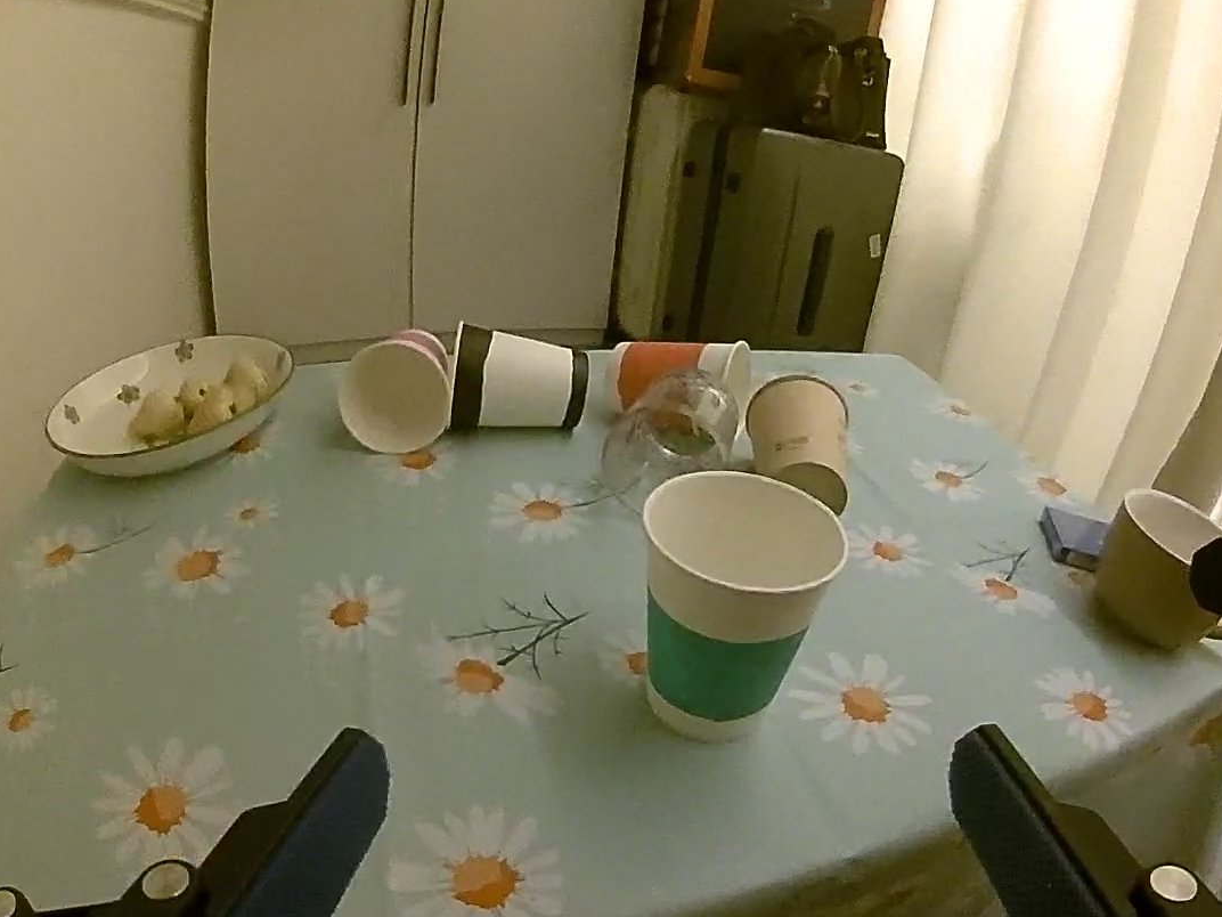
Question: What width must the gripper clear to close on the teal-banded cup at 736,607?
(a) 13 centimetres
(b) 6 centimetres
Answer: (b)

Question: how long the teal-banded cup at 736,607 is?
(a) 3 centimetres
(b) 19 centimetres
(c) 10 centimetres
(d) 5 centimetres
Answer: (c)

